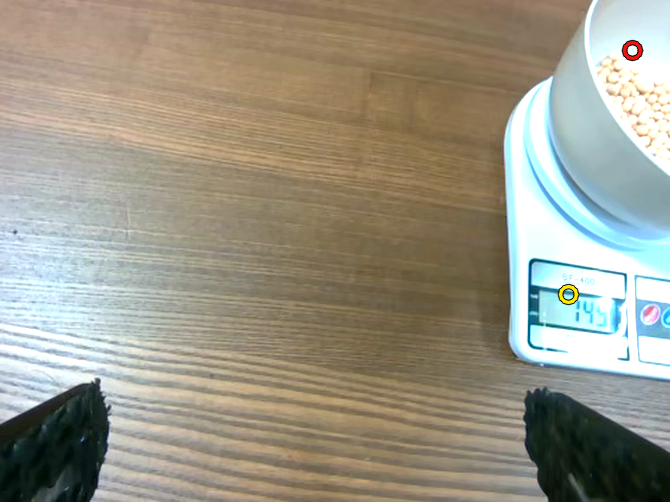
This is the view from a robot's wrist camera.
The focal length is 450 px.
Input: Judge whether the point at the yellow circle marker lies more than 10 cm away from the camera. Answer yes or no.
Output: Yes.
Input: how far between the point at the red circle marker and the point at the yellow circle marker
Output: 18.1 cm.
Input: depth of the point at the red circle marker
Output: 31.4 cm.
